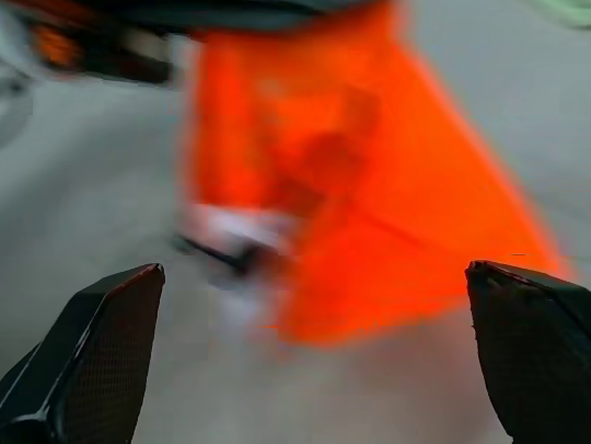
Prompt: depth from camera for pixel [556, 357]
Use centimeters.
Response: 7.0 centimeters

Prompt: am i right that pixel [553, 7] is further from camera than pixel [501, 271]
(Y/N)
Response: Y

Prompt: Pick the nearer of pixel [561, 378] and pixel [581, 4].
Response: pixel [561, 378]

